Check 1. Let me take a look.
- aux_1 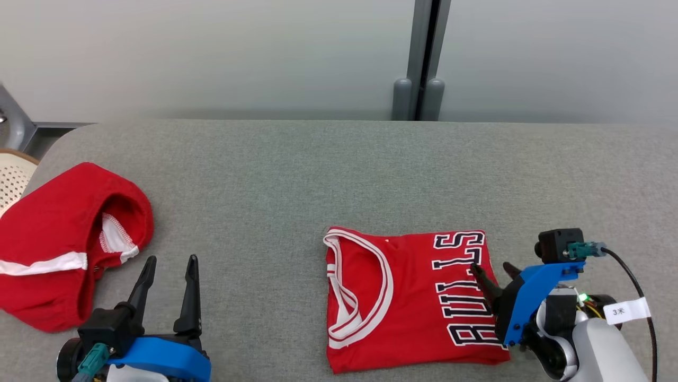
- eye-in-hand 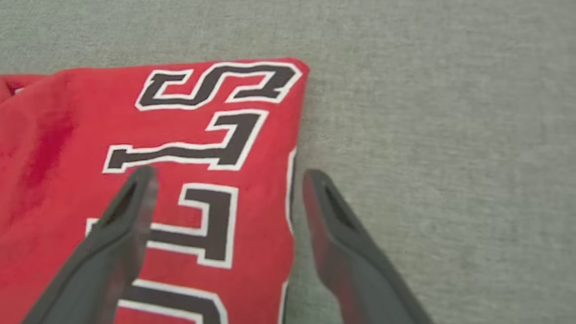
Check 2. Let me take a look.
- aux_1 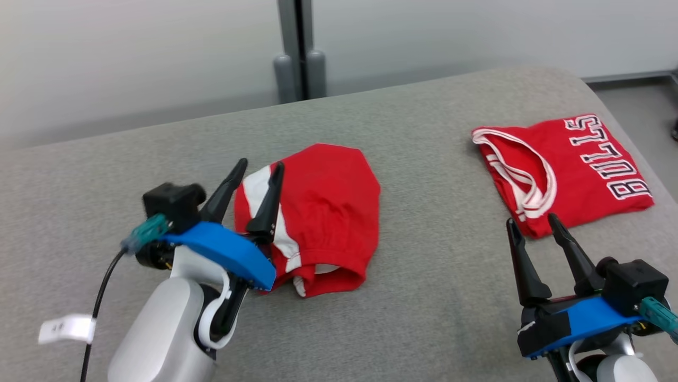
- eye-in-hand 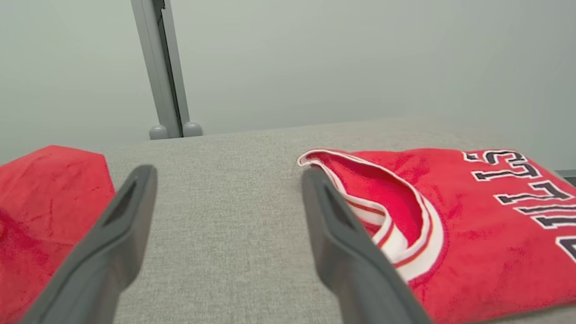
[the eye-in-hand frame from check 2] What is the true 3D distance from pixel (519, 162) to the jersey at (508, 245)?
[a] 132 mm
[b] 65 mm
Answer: a
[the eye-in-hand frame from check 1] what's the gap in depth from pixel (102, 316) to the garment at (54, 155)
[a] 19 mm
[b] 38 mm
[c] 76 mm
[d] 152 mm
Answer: c
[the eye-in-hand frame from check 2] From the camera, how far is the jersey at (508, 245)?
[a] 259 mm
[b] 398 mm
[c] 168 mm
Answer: a
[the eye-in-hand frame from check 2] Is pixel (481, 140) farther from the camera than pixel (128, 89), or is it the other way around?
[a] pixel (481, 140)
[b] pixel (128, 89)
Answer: b
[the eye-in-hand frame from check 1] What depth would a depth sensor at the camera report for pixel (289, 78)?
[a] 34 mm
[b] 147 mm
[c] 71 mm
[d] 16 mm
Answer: b
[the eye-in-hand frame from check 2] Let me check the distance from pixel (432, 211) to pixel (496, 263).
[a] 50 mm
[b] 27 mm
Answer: a
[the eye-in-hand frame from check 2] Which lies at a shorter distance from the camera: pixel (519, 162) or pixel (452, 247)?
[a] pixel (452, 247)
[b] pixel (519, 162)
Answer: a
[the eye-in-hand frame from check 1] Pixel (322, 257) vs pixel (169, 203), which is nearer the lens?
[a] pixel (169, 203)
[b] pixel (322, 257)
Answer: b
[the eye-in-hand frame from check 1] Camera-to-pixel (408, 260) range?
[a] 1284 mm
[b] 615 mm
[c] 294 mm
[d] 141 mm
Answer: d
